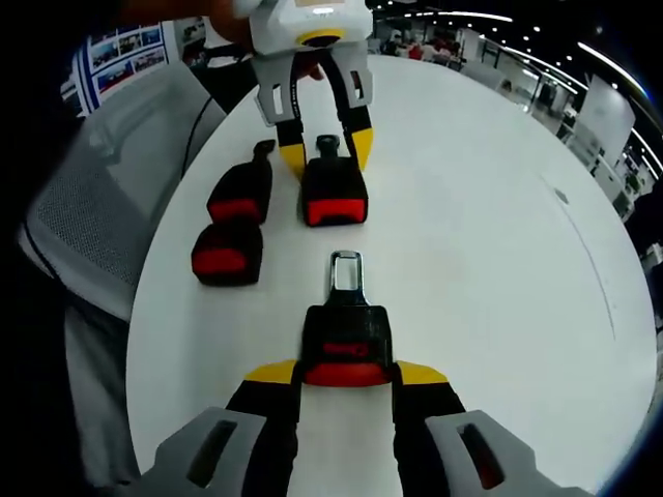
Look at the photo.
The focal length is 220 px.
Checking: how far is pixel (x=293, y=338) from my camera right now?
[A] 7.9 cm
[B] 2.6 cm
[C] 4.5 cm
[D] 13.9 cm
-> [D]
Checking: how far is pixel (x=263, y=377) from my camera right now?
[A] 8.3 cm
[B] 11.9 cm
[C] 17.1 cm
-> [A]
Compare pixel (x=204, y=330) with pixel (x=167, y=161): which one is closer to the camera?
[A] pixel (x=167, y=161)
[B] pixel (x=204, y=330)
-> [B]
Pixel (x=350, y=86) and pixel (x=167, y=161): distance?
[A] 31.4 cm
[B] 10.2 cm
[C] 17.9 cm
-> [A]
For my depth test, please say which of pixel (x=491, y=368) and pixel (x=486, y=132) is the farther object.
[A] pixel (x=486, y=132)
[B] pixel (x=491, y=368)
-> [A]
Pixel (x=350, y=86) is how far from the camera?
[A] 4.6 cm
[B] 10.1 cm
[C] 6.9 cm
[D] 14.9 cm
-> [D]
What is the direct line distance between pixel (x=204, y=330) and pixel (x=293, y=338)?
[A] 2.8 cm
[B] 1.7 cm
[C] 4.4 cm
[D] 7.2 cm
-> [D]
